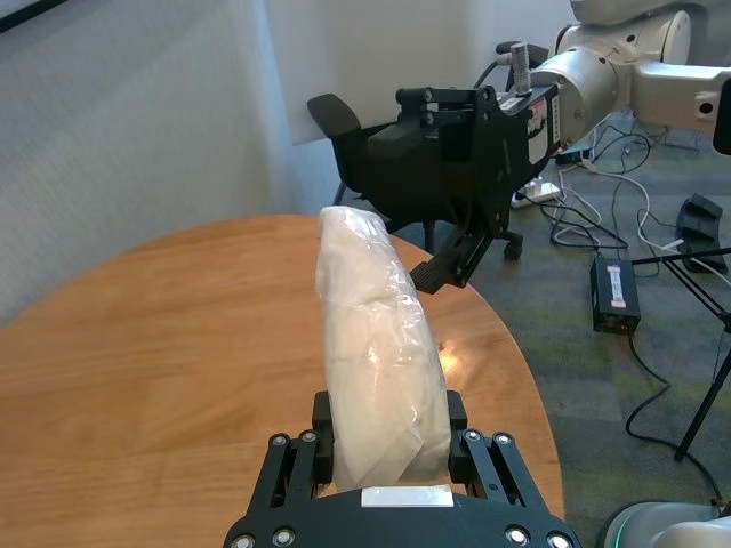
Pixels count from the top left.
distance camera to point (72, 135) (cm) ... 60.1
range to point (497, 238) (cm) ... 26.5
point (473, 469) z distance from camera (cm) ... 13.1
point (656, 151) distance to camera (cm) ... 185.7
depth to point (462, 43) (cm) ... 112.2
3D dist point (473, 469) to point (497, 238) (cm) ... 16.4
